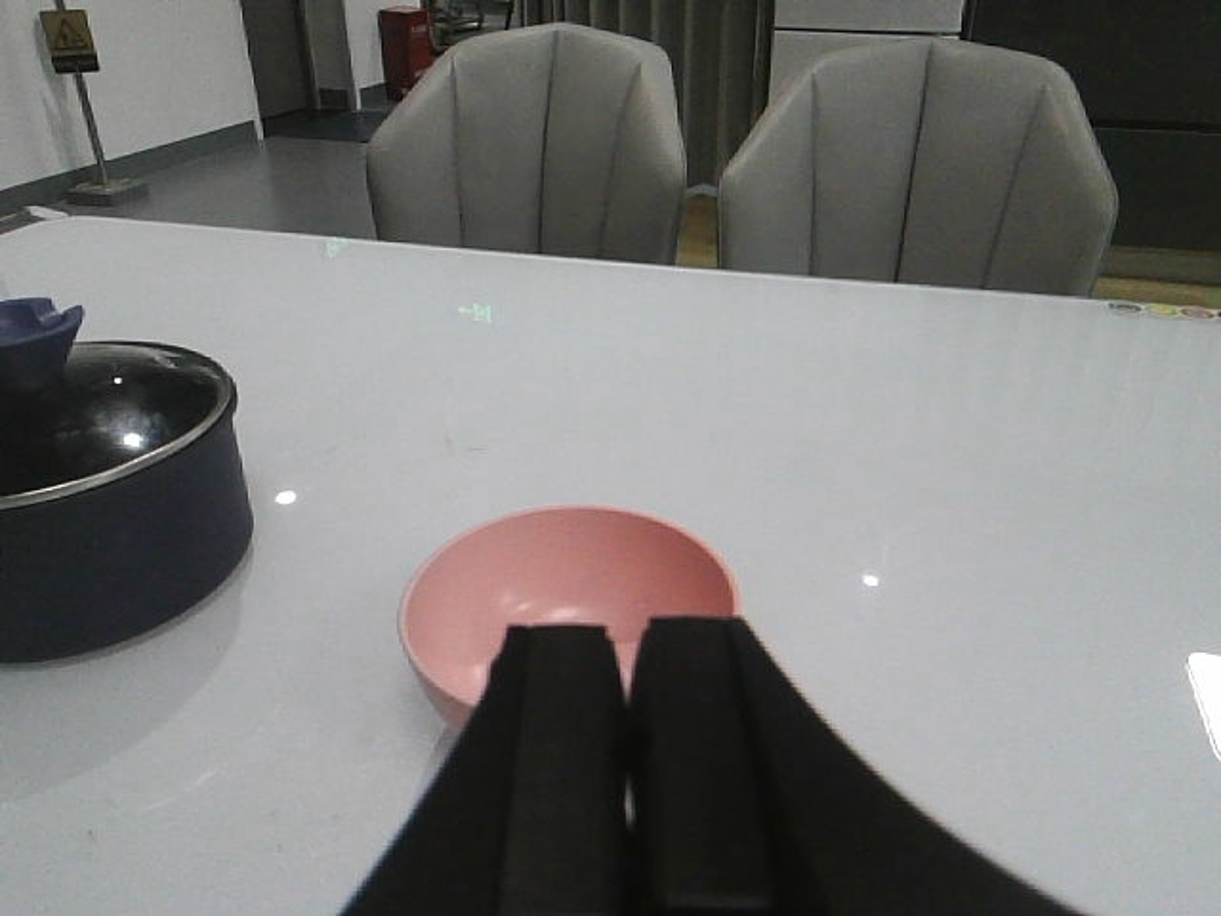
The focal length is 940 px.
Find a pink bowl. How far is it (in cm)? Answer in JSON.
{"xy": [565, 563], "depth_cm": 42.5}
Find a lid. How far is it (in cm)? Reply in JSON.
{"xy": [90, 411], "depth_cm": 46.9}
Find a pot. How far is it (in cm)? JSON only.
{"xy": [124, 506], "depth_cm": 40.5}
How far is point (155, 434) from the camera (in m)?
0.467
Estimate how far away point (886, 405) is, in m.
0.655
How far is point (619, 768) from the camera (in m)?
0.092
